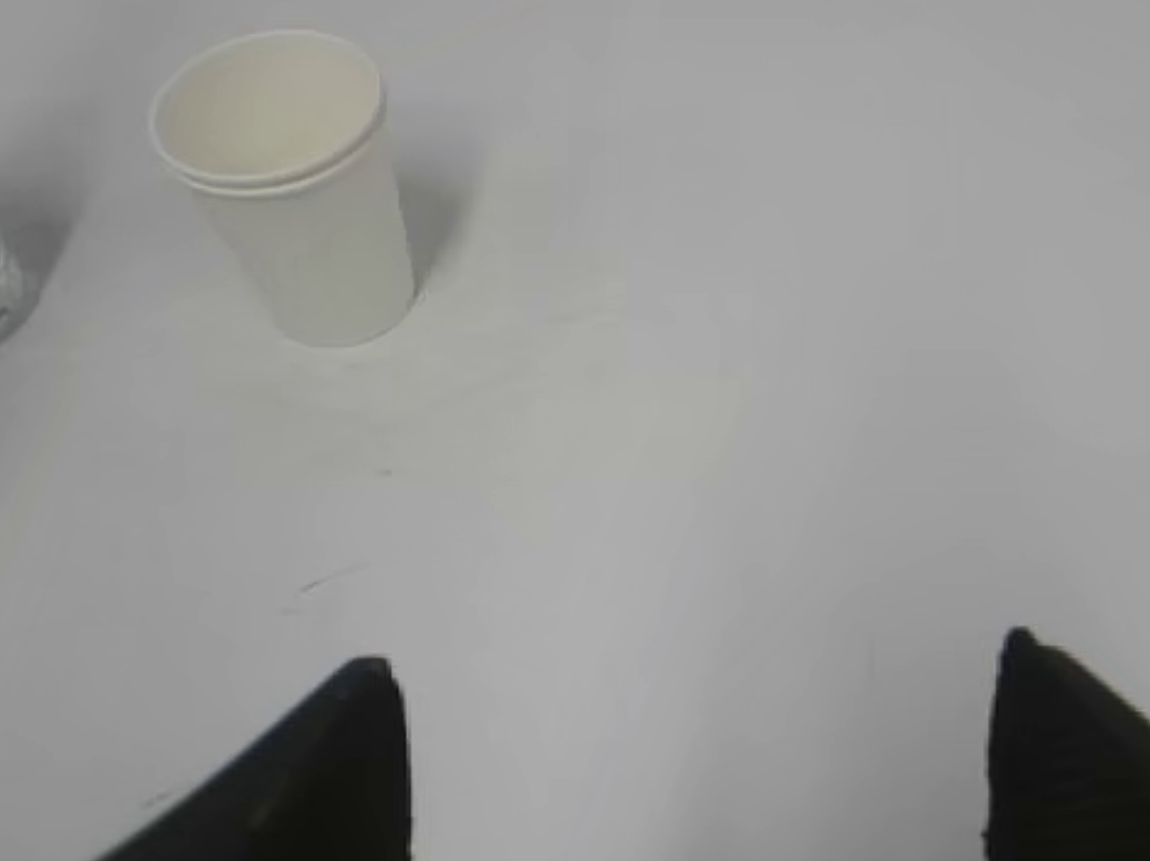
**What size is the paper cup along its longest edge?**
approximately 10.4 centimeters

**How wide is the paper cup where the fingers would close on it?**
approximately 5.9 centimeters

**What's the depth to the paper cup?**
approximately 40.6 centimeters

